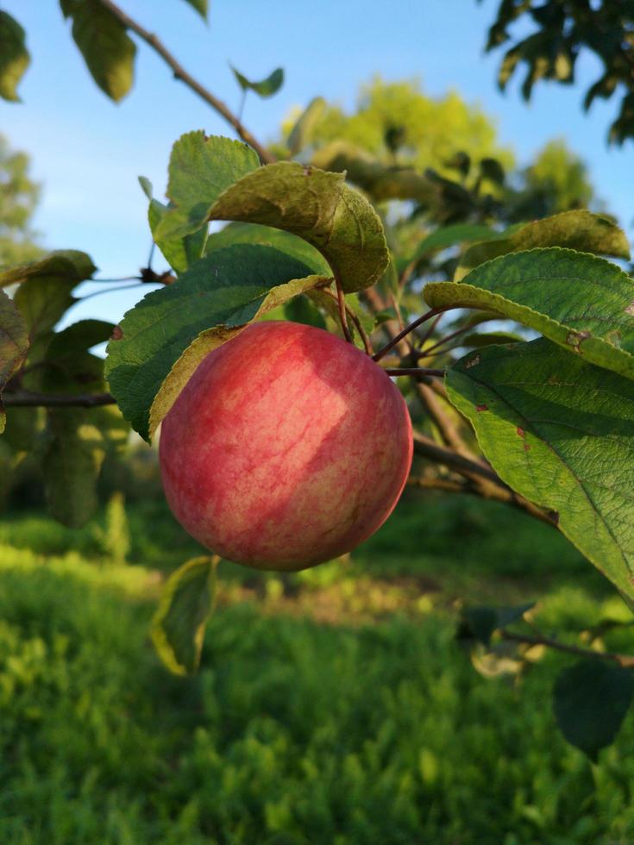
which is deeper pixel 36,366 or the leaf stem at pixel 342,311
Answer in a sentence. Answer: In terms of distance to the camera, between pixel 36,366 and the leaf stem at pixel 342,311 the larger belongs to pixel 36,366.
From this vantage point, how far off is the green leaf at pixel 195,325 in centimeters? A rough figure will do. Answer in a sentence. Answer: By my estimate, the green leaf at pixel 195,325 is 31 cm from the camera.
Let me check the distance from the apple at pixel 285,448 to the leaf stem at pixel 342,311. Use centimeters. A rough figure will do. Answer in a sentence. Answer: As the crow flies, the apple at pixel 285,448 to the leaf stem at pixel 342,311 is 4 cm.
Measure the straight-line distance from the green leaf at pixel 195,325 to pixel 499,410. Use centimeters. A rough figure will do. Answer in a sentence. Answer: Taking depth into account, the green leaf at pixel 195,325 and pixel 499,410 are 8 cm apart.
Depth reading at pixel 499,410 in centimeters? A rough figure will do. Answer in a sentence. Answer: Pixel 499,410 is at a depth of 29 cm.
